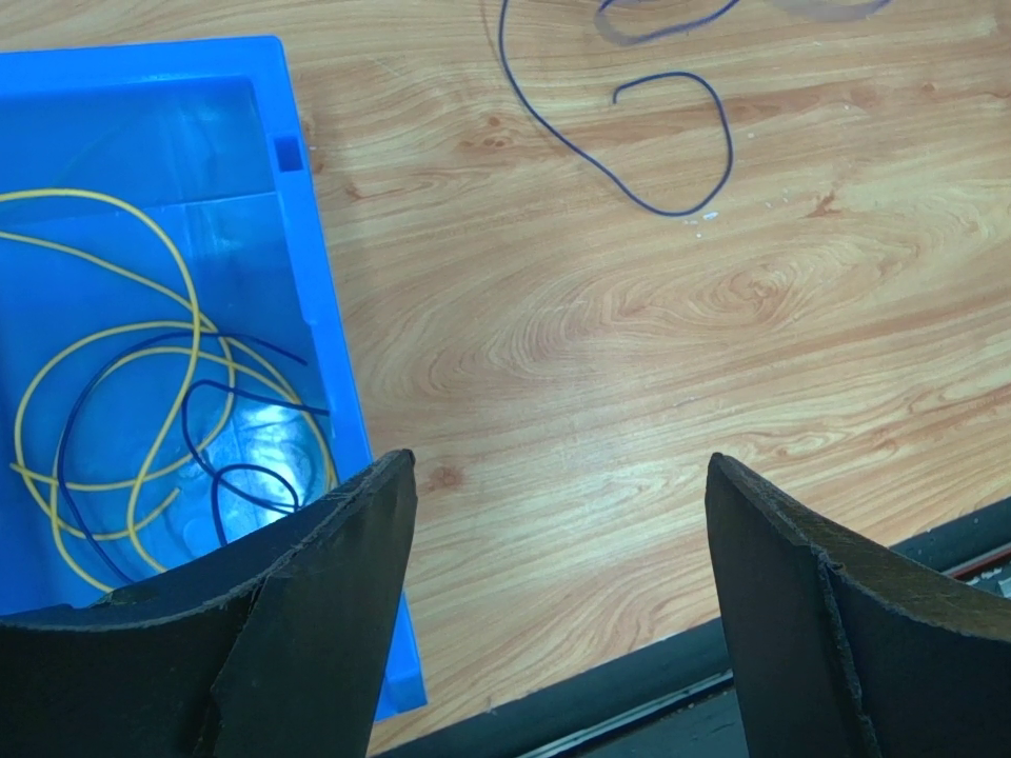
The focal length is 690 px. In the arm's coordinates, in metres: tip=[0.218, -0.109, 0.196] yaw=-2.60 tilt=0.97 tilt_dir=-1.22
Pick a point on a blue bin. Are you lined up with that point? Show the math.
Blue bin: pixel (294, 237)
Where the gripper would land if it went straight down: (453, 449)
Gap right in the picture ≈ -0.065 m
Gap up in the picture ≈ 0.067 m
Picture right, in the arm's axes = (cos(yaw), sin(yaw)) = (cos(-2.60), sin(-2.60)) = (-0.857, -0.516)
Picture up, in the arm's axes = (-sin(yaw), cos(yaw)) = (0.516, -0.857)
Move = gap right · picture right + gap up · picture up = -0.065 · (-0.857, -0.516) + 0.067 · (0.516, -0.857) = (0.090, -0.024) m
New position = tip + move = (0.218, -0.109) + (0.090, -0.024) = (0.308, -0.133) m
Distance to move = √(0.090² + (-0.024)²) = 0.093 m
Lined up (within 0.02 m)? 0.093 ≥ 0.02, so no
